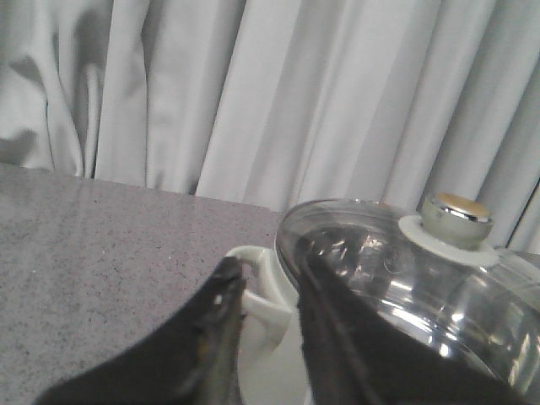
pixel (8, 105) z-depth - 61.7 centimetres
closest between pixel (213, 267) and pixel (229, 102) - pixel (213, 267)
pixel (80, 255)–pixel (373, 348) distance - 46.8 centimetres
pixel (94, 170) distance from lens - 66.8 centimetres
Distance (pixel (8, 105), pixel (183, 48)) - 26.9 centimetres
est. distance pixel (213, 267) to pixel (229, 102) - 26.5 centimetres
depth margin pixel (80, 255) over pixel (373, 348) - 40.4 centimetres
